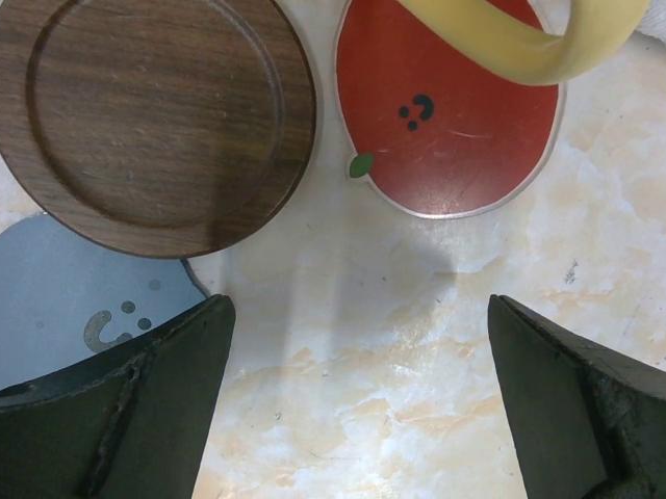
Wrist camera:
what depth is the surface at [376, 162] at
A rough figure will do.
151 millimeters
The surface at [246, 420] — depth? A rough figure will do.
167 millimeters
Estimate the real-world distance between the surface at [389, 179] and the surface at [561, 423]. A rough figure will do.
90 millimeters
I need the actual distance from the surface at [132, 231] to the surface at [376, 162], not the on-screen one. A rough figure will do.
79 millimeters
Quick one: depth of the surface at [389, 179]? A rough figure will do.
153 millimeters
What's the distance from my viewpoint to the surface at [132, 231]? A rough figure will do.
138 millimeters
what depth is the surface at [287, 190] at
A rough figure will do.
141 millimeters
